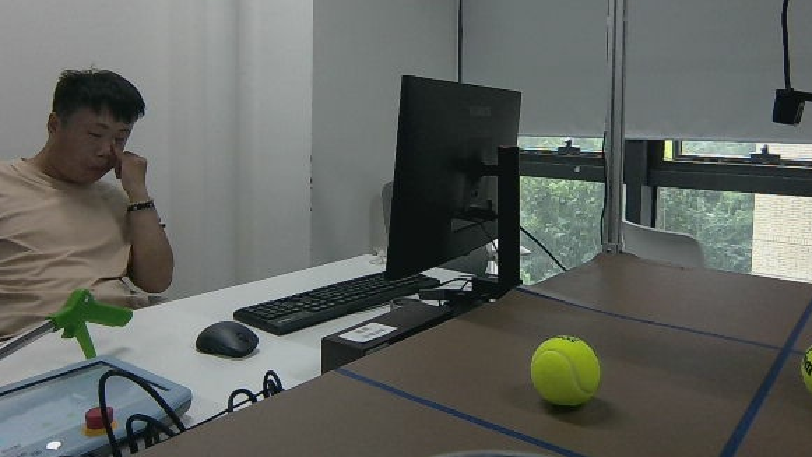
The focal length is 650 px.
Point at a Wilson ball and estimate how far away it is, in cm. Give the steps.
Position in the image: (566, 373)
Edges: (530, 371), (600, 371)
Apparent size = 600 − 530 = 70 px
Actual size ≈ 6.8 cm
Depth = focal length × actual size / apparent size = 650 × 6.8 / 70 = 63.1 cm
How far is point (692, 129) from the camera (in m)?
2.546
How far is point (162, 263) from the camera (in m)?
1.689
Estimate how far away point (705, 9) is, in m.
2.510
